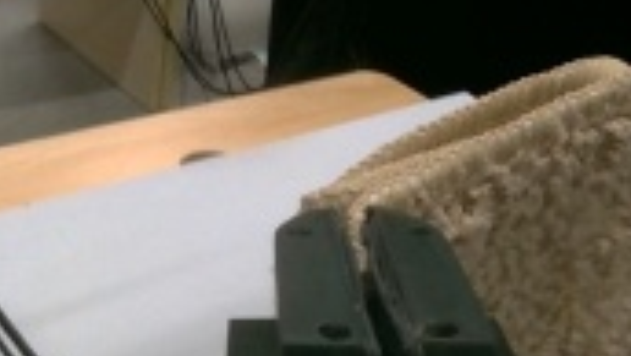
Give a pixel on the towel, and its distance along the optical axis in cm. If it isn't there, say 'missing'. (607, 247), 15 centimeters
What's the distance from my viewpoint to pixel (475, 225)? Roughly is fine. 12 centimeters
